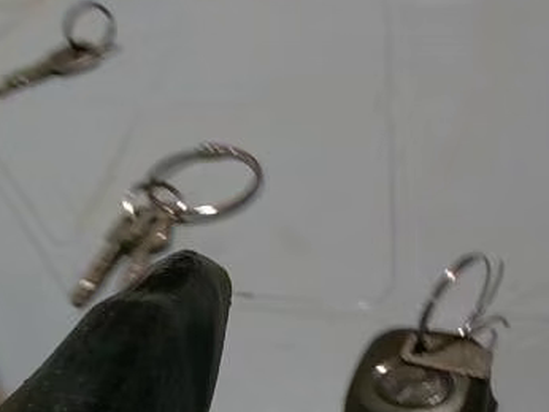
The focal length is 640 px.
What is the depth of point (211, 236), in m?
0.208
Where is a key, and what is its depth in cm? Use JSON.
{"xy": [76, 57], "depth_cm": 30.9}
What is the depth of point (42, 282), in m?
0.198
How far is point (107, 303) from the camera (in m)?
0.079
